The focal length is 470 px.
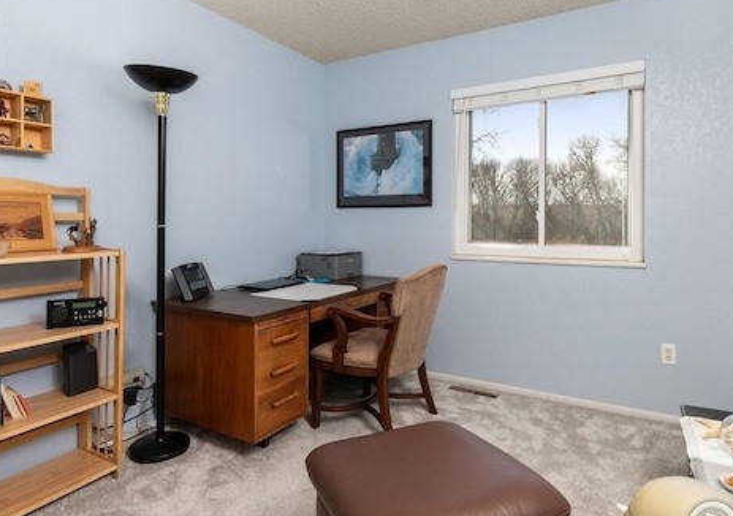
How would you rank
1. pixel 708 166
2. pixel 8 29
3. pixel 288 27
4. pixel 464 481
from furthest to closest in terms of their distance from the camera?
pixel 288 27 > pixel 708 166 > pixel 8 29 > pixel 464 481

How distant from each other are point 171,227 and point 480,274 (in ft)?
6.39

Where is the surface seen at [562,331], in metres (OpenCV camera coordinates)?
(1.21, 0.45, 2.91)

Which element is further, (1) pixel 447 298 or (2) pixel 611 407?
(1) pixel 447 298

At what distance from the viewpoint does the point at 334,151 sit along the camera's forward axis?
3.75 m

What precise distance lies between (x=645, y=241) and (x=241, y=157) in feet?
8.17

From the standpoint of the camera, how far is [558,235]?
9.74 ft

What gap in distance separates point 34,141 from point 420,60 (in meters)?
2.40

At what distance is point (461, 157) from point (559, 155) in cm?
64

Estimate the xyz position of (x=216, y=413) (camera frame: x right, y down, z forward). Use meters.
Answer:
(-0.71, 0.74, 2.29)

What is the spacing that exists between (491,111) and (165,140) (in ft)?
6.75

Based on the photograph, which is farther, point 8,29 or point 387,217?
point 387,217

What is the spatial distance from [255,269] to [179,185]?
791 mm

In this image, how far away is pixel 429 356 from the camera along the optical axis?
342cm

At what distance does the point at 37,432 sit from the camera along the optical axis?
207cm

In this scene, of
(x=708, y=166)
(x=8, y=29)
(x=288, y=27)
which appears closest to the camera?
(x=8, y=29)

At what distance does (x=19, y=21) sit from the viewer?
1.95m

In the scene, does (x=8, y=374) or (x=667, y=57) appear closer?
(x=8, y=374)

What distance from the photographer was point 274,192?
335 cm

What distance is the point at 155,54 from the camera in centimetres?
250

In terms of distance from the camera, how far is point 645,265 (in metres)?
2.65

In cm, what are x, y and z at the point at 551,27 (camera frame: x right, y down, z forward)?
(114, -142, 284)

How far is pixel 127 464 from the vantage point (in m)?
2.18
